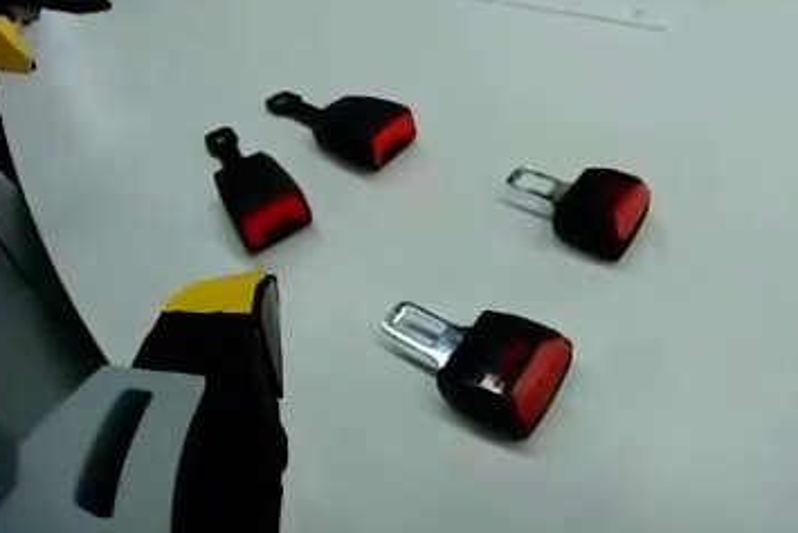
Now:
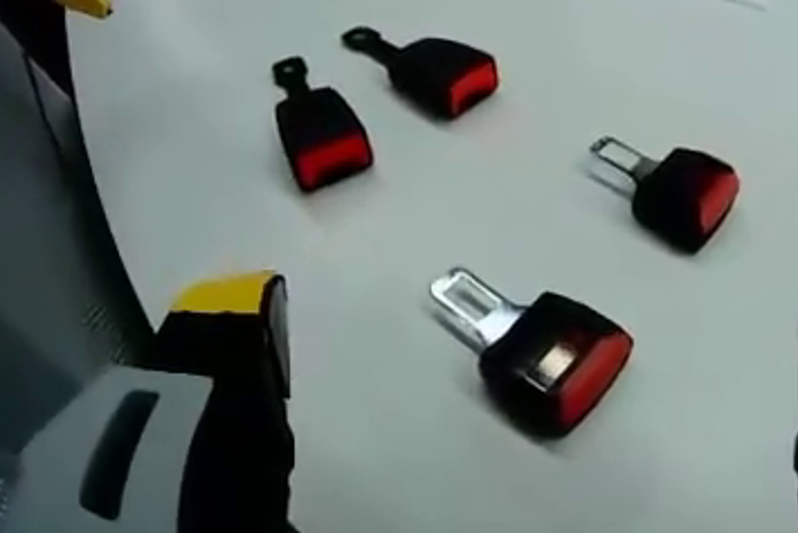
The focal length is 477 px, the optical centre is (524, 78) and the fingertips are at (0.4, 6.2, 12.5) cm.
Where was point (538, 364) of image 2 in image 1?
[490, 375]
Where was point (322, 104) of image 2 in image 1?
[257, 169]
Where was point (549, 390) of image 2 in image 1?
[504, 394]
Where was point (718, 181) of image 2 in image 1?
[629, 193]
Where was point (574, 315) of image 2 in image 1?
[514, 328]
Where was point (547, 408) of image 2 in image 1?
[505, 412]
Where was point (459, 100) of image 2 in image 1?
[382, 151]
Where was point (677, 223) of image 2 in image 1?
[597, 236]
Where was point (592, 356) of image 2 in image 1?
[537, 361]
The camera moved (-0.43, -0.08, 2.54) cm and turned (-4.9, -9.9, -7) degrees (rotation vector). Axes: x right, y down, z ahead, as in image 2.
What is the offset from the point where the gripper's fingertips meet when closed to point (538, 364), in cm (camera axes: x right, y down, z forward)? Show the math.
Same point in image 1: (490, 375)
Lens distortion: too large to triangulate
Estimated depth ≈ 16.0 cm
Right of the camera ≈ 0.6 cm
Down from the camera ≈ 11.0 cm
Offset = (right, down, depth) − fingertips = (0.6, 11.0, 16.0) − (0.4, 6.2, 12.5) = (0.2, 4.8, 3.5) cm
Between the fingers? no
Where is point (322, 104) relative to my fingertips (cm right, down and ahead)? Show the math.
Same point in image 1: (257, 169)
Lens distortion: too large to triangulate
Estimated depth ≈ 29.4 cm
Right of the camera ≈ -13.3 cm
Down from the camera ≈ 1.7 cm
Offset = (right, down, depth) − fingertips = (-13.3, 1.7, 29.4) − (0.4, 6.2, 12.5) = (-13.7, -4.5, 16.9) cm
Between the fingers? no
